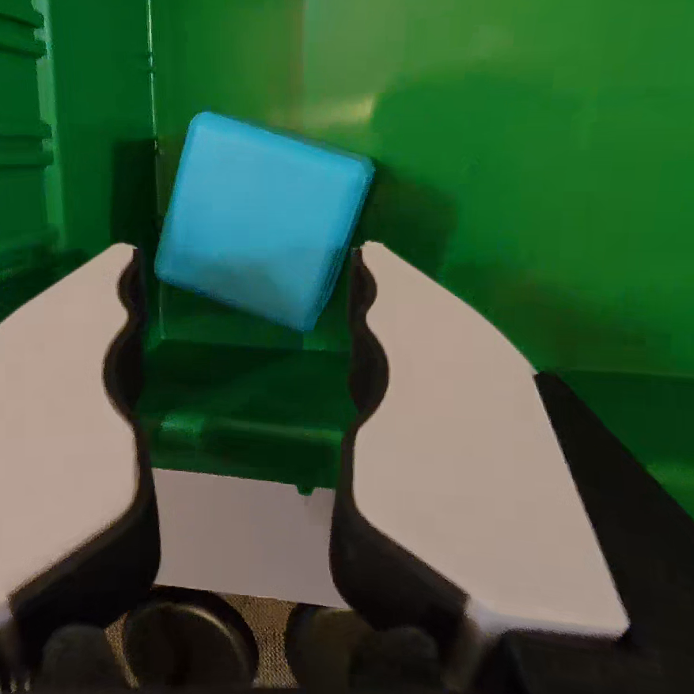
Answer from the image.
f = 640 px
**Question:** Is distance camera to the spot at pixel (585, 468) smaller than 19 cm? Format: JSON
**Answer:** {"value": true}

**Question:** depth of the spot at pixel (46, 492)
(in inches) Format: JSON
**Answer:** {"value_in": 2.8}

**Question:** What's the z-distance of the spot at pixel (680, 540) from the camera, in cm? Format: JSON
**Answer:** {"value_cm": 7.8}

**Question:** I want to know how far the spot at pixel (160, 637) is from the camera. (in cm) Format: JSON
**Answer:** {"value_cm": 34.6}

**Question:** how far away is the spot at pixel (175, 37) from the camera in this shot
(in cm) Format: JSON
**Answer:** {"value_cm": 16.9}

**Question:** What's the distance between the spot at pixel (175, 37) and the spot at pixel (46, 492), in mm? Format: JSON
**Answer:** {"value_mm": 144}

